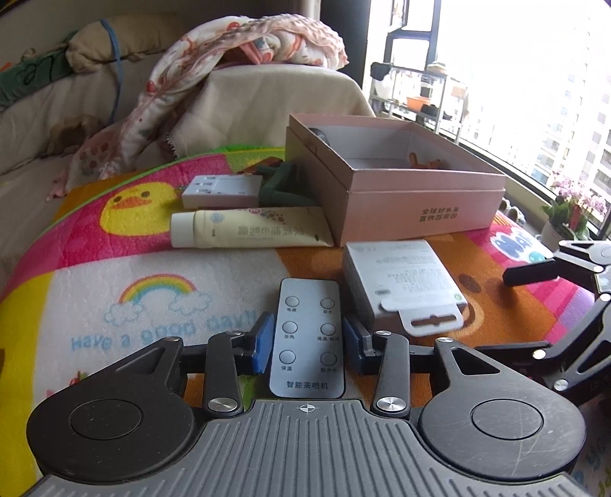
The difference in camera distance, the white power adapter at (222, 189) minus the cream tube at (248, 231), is 4.7 cm.
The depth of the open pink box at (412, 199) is 22.5 cm.
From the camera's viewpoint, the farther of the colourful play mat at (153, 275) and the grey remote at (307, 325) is the colourful play mat.
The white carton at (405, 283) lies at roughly 17.1 cm from the camera.
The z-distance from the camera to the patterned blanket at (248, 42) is 36.5 cm.
